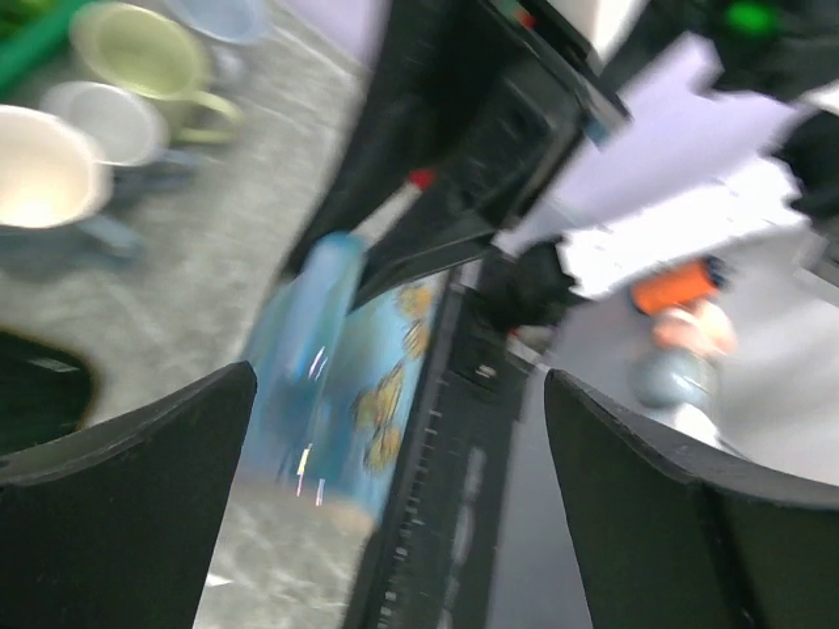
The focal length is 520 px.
how much further forward from fingertips to the handle at (121, 241) -> Around 168 mm to go.
Given the gripper's current pointing direction, how far ahead of the fingertips is the mug at (133, 49)? -> I'd say 362 mm.
Is the mug at (133, 49) left or right of the gripper, and by how much? -> Something like 239 mm left.
